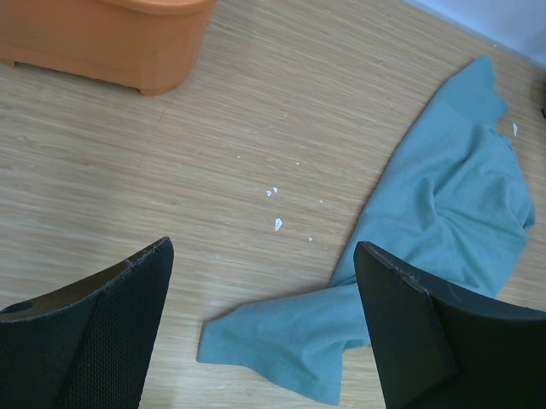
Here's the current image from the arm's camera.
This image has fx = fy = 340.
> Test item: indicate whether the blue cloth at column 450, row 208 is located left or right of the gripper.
right
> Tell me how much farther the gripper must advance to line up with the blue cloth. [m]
0.229 m
